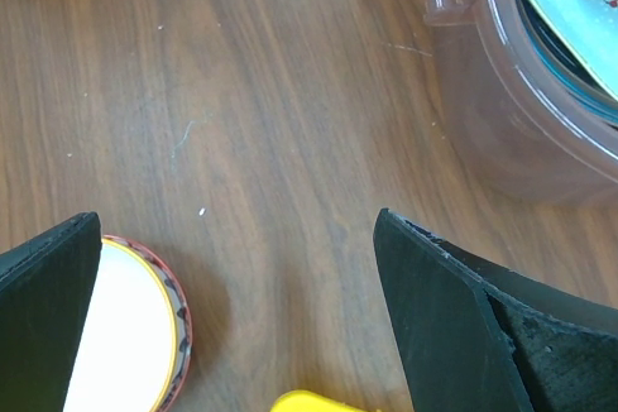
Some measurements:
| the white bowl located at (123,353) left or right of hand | left |
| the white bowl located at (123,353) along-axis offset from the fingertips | 0.6 cm |
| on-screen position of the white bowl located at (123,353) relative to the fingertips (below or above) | below |
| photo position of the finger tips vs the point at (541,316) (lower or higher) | higher |
